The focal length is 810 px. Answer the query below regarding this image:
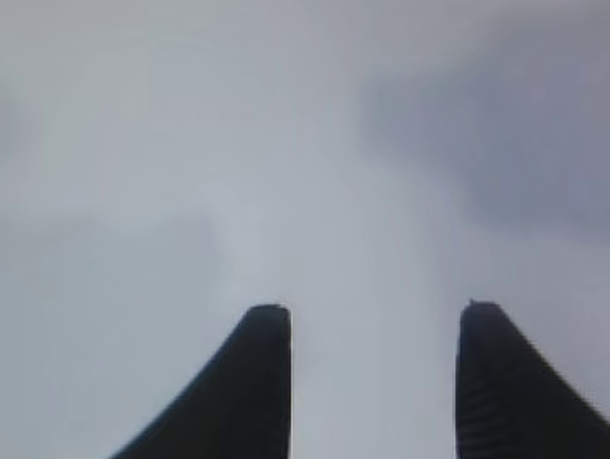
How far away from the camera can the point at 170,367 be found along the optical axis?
0.846 ft

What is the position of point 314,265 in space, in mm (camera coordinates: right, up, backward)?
(3, -11, -252)

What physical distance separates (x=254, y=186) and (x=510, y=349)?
163 mm

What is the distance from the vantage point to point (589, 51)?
0.796 feet

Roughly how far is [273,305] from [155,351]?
3.9 cm

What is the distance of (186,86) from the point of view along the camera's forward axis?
0.261 m

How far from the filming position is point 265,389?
9.7cm

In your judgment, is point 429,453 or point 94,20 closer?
point 429,453

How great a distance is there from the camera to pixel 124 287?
261 millimetres

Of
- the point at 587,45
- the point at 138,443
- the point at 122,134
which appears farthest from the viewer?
the point at 122,134

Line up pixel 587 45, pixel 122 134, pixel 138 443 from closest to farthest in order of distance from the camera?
1. pixel 138 443
2. pixel 587 45
3. pixel 122 134

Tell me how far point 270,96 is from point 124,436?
114 mm

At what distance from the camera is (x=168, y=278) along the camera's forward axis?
0.259 m

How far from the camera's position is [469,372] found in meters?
0.106

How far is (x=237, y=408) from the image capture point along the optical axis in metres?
0.090

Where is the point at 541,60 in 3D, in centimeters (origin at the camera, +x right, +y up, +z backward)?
(7.4, 5.3, -24.4)

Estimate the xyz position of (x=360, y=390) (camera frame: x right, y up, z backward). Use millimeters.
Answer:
(17, -48, -249)

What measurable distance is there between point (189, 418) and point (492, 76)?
7.30 inches

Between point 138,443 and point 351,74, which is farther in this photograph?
point 351,74

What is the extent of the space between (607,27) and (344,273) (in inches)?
4.41

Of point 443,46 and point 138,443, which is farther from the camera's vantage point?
point 443,46

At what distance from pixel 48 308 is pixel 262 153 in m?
0.082

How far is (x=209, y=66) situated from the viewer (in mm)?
261
